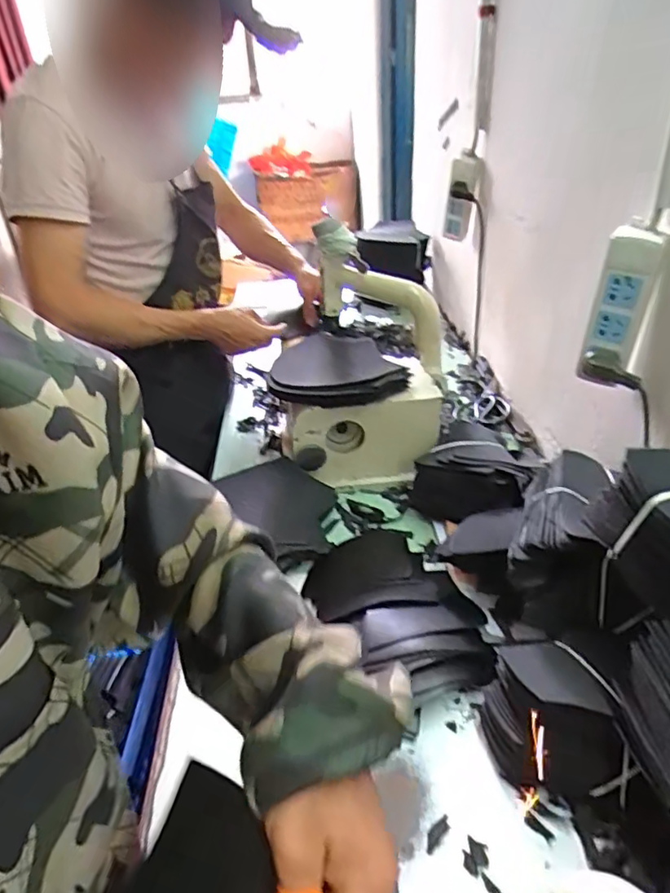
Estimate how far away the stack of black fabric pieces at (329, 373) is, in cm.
87.0
